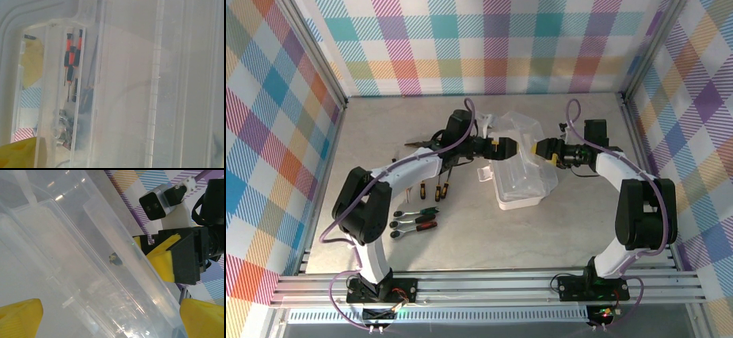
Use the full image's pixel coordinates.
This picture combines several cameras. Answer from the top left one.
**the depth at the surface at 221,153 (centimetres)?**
Around 7.0 centimetres.

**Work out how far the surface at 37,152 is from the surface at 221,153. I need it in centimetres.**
Around 6.7 centimetres.

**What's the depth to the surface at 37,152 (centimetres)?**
Around 7.7 centimetres.

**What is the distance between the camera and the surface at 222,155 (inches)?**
Around 2.8 inches.

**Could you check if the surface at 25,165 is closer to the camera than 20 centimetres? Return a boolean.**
True

